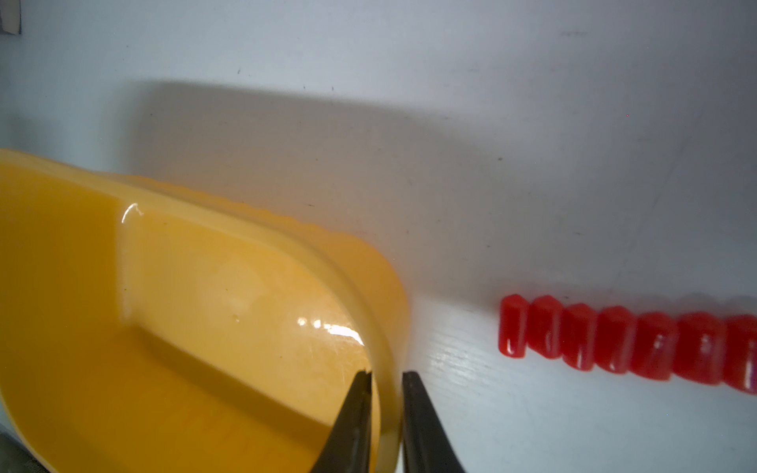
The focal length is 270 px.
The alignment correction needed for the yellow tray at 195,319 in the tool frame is 12.9 centimeters left and 4.4 centimeters down.
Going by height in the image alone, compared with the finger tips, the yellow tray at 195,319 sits higher.
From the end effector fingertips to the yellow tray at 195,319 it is 15.7 centimeters.
